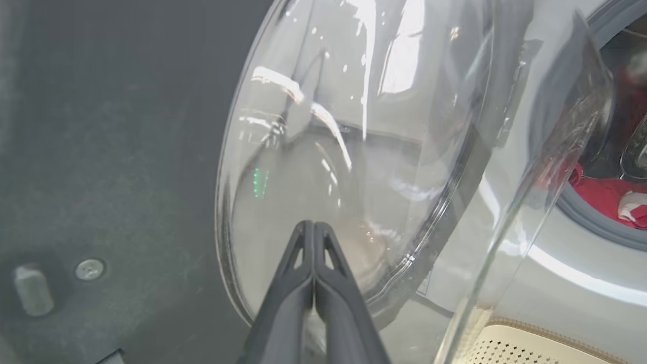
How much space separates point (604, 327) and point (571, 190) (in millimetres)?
225

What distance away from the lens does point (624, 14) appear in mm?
281

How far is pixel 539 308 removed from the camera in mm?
461

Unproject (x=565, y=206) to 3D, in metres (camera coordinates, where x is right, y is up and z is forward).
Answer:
(0.324, -0.033, 0.388)

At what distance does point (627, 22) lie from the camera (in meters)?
0.288

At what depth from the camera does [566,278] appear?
16.29 inches

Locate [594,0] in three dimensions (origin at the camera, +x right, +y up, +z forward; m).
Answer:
(0.266, 0.179, 0.287)

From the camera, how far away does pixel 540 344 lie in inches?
17.21

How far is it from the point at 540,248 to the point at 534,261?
0.082ft

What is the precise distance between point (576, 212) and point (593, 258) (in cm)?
7.0

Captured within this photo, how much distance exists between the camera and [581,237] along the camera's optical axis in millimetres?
389

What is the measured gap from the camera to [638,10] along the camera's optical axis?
0.906 ft

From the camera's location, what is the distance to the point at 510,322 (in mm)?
453

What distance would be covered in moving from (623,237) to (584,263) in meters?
0.058

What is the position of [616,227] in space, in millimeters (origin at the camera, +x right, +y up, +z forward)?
(375, -58, 365)

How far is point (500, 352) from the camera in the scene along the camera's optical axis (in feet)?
1.542

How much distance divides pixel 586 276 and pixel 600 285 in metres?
0.022
